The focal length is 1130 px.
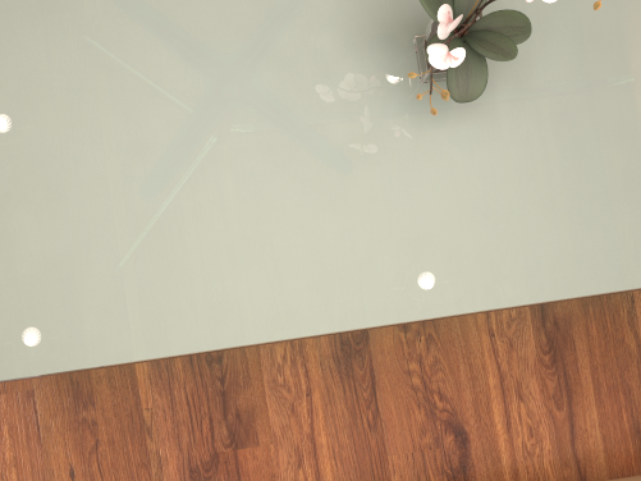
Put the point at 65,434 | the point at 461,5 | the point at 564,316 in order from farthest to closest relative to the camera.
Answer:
the point at 564,316 > the point at 65,434 > the point at 461,5

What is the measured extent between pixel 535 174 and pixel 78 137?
81 cm

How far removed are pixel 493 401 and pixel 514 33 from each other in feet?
3.19

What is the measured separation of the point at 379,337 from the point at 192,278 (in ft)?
2.35

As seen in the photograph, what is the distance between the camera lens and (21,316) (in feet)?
6.19

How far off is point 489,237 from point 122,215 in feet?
2.12

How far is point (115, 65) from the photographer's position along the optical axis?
1965 millimetres

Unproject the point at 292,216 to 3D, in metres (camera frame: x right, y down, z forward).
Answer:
(-0.05, -0.04, 1.98)

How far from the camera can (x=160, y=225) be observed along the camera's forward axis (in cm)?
194

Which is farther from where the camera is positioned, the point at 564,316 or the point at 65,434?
the point at 564,316

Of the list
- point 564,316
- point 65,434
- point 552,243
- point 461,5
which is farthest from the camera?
point 564,316

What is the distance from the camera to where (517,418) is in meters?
2.56

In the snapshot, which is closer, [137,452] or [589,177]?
[589,177]

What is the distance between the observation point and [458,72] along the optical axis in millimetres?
1895

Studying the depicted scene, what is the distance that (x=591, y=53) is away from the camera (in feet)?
6.86

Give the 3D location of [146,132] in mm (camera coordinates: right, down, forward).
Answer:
(-302, -187, 1958)

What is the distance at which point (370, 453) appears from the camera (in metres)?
2.51

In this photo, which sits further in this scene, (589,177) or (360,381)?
(360,381)

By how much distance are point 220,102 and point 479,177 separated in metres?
0.48

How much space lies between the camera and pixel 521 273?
202cm

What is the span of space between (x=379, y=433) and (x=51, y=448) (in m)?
0.72

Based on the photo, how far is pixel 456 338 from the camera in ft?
8.42

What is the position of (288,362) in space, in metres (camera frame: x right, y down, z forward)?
(-0.07, 0.27, 2.51)
